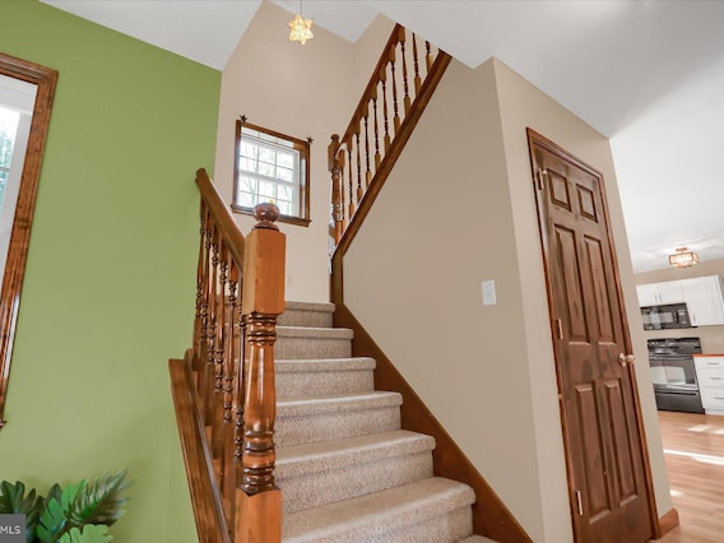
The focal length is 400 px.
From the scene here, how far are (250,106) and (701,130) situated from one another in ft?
14.2

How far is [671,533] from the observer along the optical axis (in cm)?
247

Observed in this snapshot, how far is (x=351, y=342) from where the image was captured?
2837 mm

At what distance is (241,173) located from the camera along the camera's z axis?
461 centimetres

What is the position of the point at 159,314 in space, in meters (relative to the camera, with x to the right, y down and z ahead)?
(-1.05, 0.22, 2.02)

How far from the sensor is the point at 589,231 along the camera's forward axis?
254 centimetres

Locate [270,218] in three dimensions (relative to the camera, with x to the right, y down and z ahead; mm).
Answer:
(-308, -178, 1328)

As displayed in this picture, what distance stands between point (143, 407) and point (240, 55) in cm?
432

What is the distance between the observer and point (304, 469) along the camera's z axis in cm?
165

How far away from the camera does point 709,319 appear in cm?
696

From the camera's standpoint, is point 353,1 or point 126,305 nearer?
point 126,305

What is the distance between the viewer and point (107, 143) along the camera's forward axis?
1988mm

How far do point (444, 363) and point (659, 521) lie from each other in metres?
1.66

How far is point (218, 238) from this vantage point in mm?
1741

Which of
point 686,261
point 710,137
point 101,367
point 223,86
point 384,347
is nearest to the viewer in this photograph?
point 101,367

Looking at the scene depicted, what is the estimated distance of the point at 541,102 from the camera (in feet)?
7.86

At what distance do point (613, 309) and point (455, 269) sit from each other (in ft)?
3.77

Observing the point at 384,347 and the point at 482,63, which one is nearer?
the point at 482,63

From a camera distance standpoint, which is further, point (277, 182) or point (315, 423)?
point (277, 182)

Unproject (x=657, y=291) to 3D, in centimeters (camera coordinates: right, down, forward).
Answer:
(551, 37, 773)

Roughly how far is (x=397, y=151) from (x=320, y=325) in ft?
4.49

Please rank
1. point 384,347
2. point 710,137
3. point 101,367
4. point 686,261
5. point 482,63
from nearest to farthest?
point 101,367
point 482,63
point 384,347
point 710,137
point 686,261

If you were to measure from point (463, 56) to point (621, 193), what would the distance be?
3026mm
